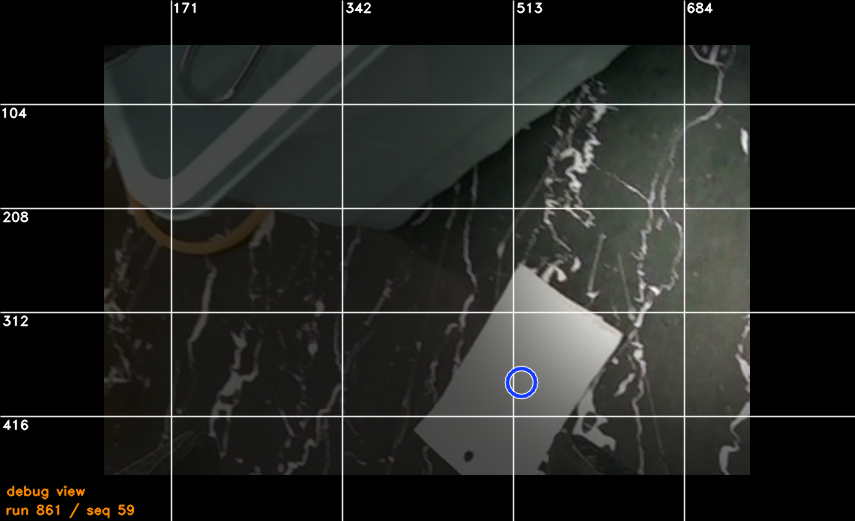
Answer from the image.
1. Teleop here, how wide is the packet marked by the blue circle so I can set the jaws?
0.057 metres
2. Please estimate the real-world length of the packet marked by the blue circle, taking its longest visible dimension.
0.096 metres
